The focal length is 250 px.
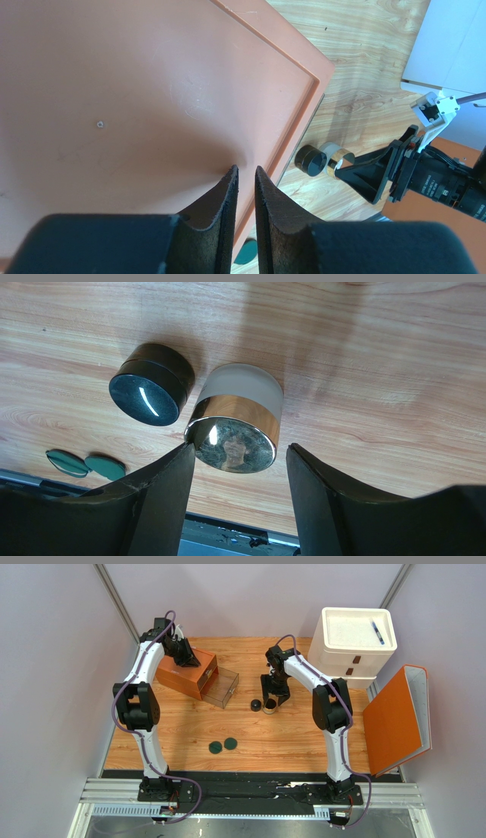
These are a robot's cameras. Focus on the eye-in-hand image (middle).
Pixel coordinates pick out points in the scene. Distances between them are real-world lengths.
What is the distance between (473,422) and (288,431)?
0.117 m

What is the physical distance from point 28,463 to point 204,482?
0.934 ft

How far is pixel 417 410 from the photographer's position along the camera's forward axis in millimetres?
155

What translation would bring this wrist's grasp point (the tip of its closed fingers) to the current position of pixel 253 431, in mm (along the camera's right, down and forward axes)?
(8, -11, -22)

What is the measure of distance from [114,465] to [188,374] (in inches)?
7.73

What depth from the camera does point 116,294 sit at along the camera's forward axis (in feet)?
0.444

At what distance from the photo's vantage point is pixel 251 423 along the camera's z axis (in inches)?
4.97

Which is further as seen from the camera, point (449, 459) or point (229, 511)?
point (229, 511)

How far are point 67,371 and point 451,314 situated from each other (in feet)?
0.808

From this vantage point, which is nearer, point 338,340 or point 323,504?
point 323,504

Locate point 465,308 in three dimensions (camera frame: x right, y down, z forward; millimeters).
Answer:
(101, -49, 109)

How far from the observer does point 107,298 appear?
0.138 meters

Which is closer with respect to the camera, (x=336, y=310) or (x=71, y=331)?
(x=336, y=310)

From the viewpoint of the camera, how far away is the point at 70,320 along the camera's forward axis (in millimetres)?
154

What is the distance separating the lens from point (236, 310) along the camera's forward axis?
130 mm

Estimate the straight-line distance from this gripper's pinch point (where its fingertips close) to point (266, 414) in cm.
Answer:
2.9

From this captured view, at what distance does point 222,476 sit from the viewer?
274 millimetres

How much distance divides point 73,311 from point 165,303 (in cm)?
6.3

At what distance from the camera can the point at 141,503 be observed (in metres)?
0.073

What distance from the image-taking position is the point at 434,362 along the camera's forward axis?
0.130 metres

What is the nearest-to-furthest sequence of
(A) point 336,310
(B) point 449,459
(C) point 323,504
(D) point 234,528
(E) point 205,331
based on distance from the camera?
(C) point 323,504
(A) point 336,310
(E) point 205,331
(B) point 449,459
(D) point 234,528

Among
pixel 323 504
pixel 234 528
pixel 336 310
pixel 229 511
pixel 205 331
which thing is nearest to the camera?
pixel 323 504

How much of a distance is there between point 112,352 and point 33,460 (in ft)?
0.970

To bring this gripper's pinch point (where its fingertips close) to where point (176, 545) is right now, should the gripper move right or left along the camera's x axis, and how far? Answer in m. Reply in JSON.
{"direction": "left", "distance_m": 0.029}

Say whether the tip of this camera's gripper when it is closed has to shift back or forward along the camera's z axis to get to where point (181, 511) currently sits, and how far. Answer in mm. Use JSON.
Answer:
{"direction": "back", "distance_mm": 29}

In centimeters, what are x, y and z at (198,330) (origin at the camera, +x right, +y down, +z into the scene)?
(-2.4, -5.1, 14.2)

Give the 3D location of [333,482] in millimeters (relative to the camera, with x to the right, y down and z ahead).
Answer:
(33, 22, 85)
